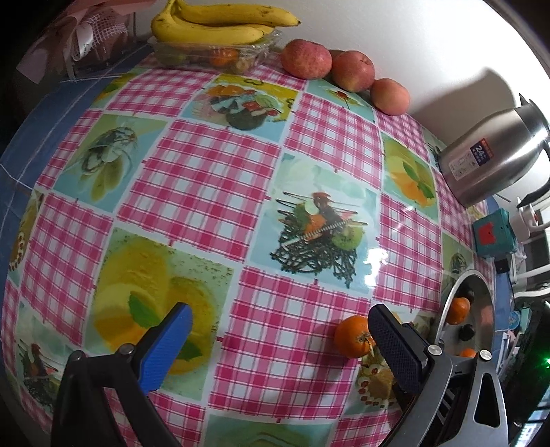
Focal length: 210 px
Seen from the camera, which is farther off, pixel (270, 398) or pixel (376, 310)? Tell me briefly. Pixel (270, 398) is the farther one.
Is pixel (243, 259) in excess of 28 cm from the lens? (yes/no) no
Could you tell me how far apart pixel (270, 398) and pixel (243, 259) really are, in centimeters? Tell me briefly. Straight line: 11.8 cm.
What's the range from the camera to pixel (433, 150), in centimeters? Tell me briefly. I'd say 30.6 cm.
